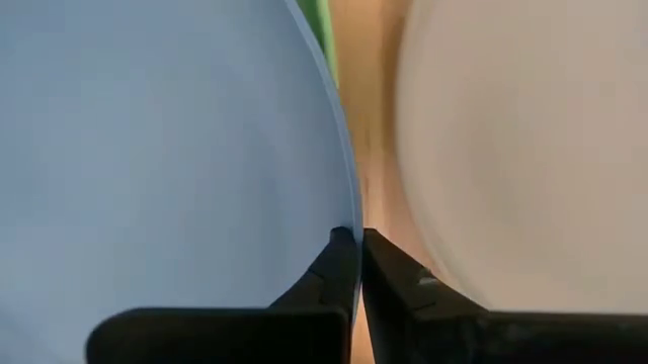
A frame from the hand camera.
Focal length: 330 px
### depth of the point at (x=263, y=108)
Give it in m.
0.126 m.

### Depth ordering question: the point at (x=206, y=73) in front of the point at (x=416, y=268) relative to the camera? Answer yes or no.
No.

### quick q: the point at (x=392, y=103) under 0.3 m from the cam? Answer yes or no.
Yes.

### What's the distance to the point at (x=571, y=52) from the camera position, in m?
0.131 m.

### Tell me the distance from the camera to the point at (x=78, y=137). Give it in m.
0.144 m.

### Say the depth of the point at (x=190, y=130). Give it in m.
0.136 m.

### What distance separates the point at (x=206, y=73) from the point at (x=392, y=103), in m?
0.081 m.

